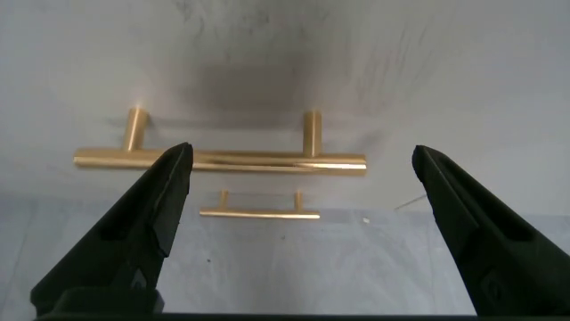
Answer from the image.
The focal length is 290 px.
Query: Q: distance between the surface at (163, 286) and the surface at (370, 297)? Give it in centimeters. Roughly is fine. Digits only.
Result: 34
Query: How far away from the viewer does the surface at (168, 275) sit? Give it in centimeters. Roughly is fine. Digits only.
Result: 48
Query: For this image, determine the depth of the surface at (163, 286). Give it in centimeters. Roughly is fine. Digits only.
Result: 48
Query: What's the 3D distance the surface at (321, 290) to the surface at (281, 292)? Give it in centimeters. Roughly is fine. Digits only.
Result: 6
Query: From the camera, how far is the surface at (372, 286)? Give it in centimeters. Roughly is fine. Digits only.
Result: 47
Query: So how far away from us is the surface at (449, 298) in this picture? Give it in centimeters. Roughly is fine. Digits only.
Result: 46
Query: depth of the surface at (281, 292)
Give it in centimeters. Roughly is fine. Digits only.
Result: 47
